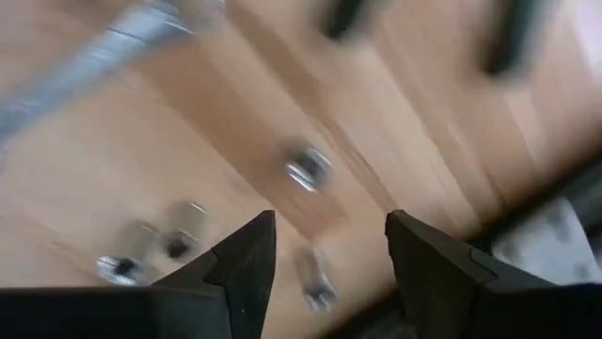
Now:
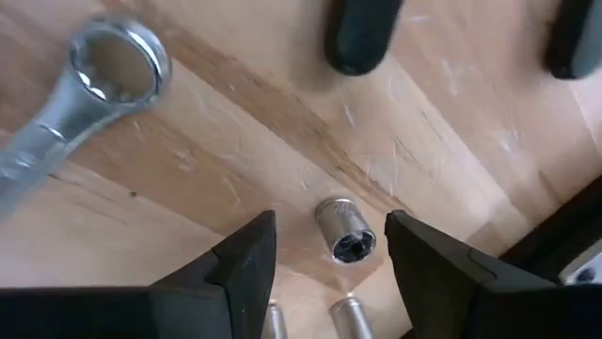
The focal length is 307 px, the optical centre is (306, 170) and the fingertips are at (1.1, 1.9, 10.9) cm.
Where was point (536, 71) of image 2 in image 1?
[479, 75]
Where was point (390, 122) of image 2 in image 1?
[365, 94]
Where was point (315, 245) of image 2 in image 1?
[290, 183]
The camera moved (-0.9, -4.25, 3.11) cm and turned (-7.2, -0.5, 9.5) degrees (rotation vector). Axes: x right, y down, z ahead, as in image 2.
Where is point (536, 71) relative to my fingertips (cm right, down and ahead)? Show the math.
Same point in image 1: (479, 75)
Lens distortion: small
With the camera's turn undone = (479, 75) rotated by (7.2, 0.5, -9.5) degrees = (470, 0)
Disparity in y = 0 − 71 = -71 px
Pixels from centre = 0 − 170 = -170 px
Depth = (focal length × move down − pixels from centre × move ahead) ÷ disparity = (307 × (-4.25) − (-170) × 3.11) ÷ (-71) = (-1304.75 − (-528.7)) ÷ (-71) = -776.05 ÷ (-71) = 10.9 cm
Right of the camera ≈ 8.3 cm
Down from the camera ≈ -3.6 cm
Offset = (right, down, depth) − fingertips = (8.3, -3.6, 10.9) − (1.1, 1.9, 10.9) = (7.2, -5.5, 0.0) cm
Between the fingers? no
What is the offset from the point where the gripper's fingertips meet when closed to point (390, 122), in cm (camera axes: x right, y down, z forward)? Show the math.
Same point in image 1: (365, 94)
Lens distortion: small
With the camera's turn undone = (365, 94) rotated by (7.2, 0.5, -9.5) degrees = (353, 42)
Disparity in y = 42 − 122 = -80 px
Pixels from centre = 42 − 170 = -128 px
Depth = (focal length × move down − pixels from centre × move ahead) ÷ disparity = (307 × (-4.25) − (-128) × 3.11) ÷ (-80) = (-1304.75 − (-398.08)) ÷ (-80) = -906.67 ÷ (-80) = 11.3 cm
Right of the camera = (x − centre x) × depth ÷ focal length = (390 − 306) × 11.3 ÷ 307 = 3.1 cm
Down from the camera = (y − centre y) × depth ÷ focal length = (122 − 170) × 11.3 ÷ 307 = -1.8 cm
Offset = (right, down, depth) − fingertips = (3.1, -1.8, 11.3) − (1.1, 1.9, 10.9) = (2.0, -3.7, 0.4) cm
Between the fingers? no
